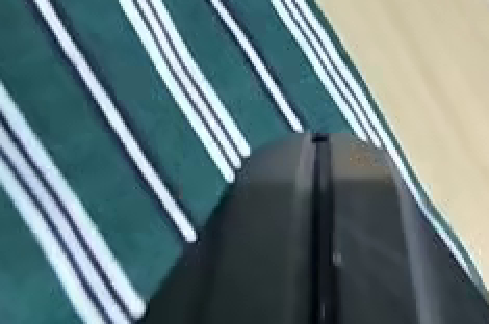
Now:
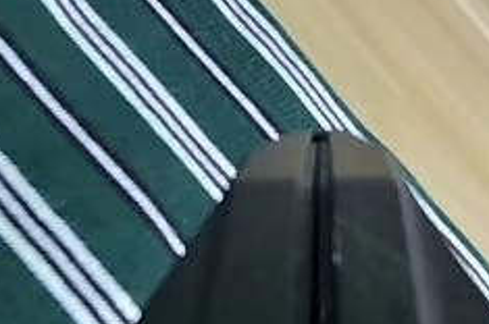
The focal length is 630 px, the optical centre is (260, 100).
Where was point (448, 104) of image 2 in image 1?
out of view
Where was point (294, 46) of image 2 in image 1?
[380, 114]
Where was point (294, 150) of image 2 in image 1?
on the gripper
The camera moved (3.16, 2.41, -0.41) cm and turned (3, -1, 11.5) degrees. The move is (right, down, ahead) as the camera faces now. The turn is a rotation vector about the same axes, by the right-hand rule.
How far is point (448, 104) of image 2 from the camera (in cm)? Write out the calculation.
In image 1: out of view, so can't triangulate
Depth by eye ≈ 23.0 cm
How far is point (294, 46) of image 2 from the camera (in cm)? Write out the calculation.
In image 1: (380, 114)
Lens distortion: small
Without the rotation = (380, 114) rotated by (-3, 1, -11.5) degrees = (395, 121)
Shift in x = 395 - 294 = 101 px
Pixels from centre = 395 - 260 = 135 px
Depth = (focal length × move right - pixels from centre × move ahead) / shift = (630 × 3.16 - 135 × (-0.41)) / 101 = (1990.8 - (-55.35)) / 101 = 2046.15 / 101 = 20.3 cm
